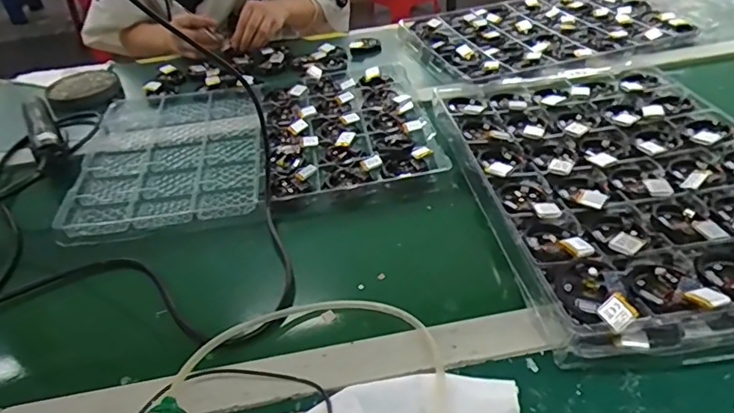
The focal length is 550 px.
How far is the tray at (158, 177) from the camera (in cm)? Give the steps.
Edge pixels: (54, 217), (263, 191)
Physical size: about 27.1 cm
Apparent size = sqrt((263 - 54)^2 + (217 - 191)^2) = 211 px
Distance = focal length * physical size / apparent size = 550 * 27.1 / 211 = 70.6 cm
